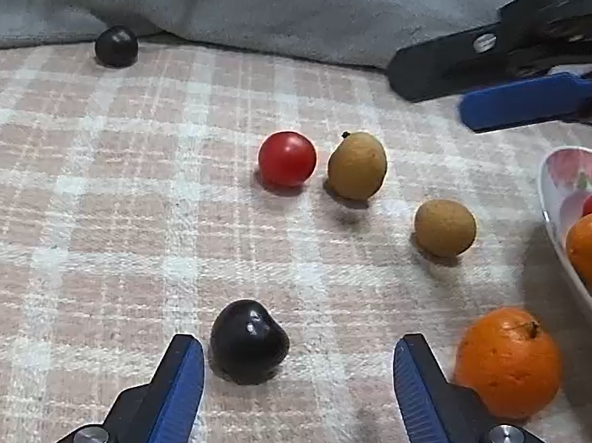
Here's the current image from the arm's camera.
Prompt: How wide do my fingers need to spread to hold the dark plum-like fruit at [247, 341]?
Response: 0.9 in

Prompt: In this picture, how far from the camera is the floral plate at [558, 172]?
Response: 9.4 in

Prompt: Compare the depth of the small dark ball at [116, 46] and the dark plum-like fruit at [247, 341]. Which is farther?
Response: the small dark ball

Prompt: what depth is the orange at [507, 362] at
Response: 5.6 in

